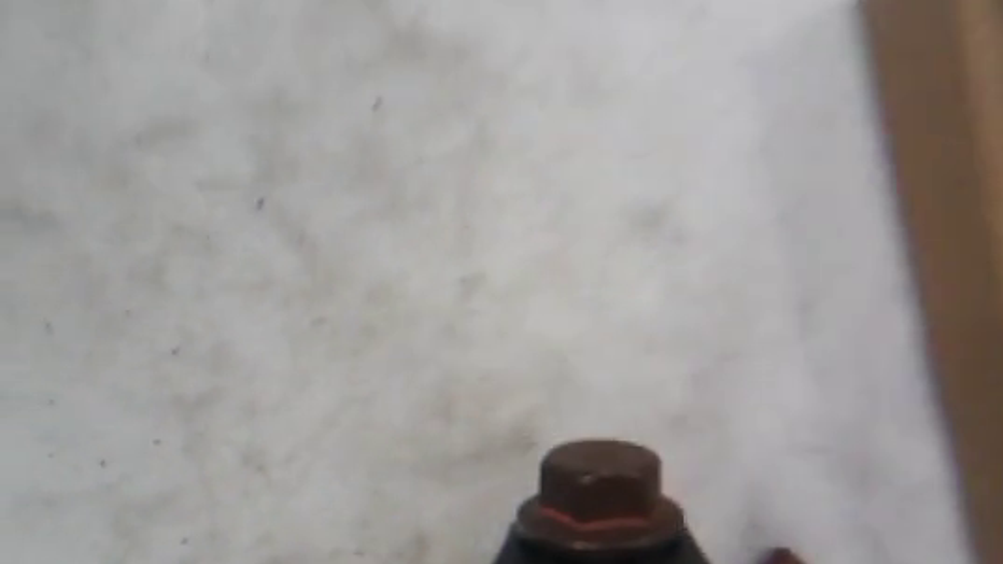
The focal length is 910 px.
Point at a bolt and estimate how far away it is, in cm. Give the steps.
Position in the image: (594, 480)
Edges: (540, 482), (660, 482)
Size in the image = 660 - 540 = 120 px
True size: about 1.3 cm
Depth = focal length * true size / size in the image = 910 * 1.3 / 120 = 9.9 cm
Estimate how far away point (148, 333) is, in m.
0.18
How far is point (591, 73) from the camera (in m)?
0.19
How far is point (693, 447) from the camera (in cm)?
20.1
